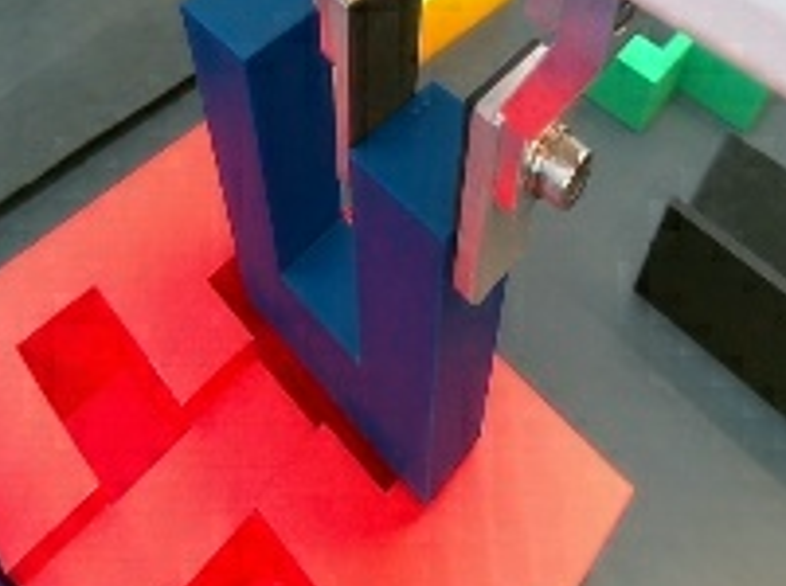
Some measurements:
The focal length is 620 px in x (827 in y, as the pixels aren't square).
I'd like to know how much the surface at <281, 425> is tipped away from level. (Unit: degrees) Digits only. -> 1
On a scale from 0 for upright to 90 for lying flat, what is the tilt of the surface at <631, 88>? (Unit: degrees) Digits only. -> 1
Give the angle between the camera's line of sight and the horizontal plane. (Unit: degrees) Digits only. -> 49
